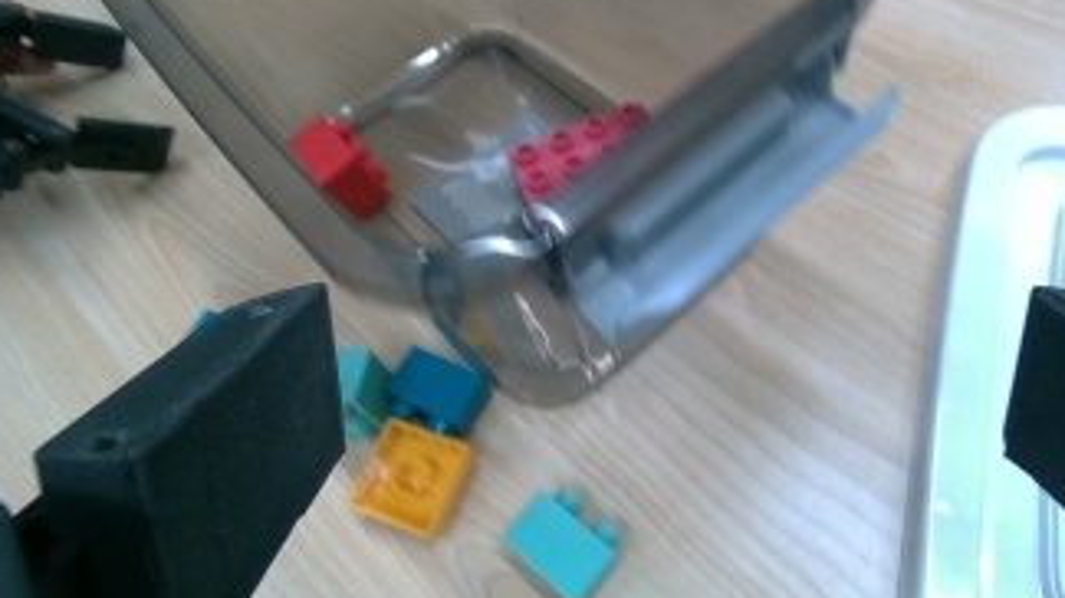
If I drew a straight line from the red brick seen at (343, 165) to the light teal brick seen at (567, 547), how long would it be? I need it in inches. ~6.7 in
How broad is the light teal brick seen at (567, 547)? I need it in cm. ~2.3 cm
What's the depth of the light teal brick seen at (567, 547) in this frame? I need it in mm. ~217 mm
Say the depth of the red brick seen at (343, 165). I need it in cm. ~28.6 cm
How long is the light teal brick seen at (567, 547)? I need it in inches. ~1.3 in
